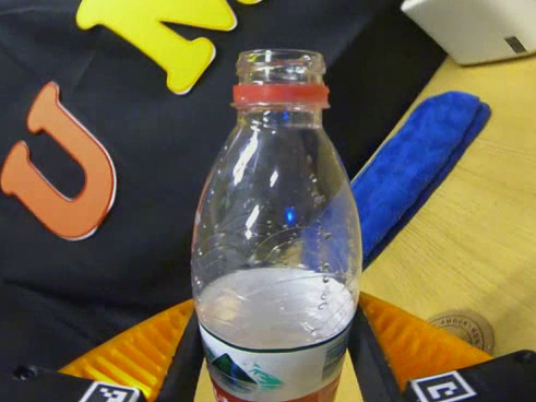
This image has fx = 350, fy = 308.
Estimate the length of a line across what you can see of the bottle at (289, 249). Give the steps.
True size ~ 5.5 cm
Opposite edges: (192, 243), (361, 254)
Size in pixels = sqrt((361 - 192)**2 + (254 - 243)**2) = 169 px
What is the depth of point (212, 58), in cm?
53.1
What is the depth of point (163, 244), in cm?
59.1
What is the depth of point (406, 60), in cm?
54.9
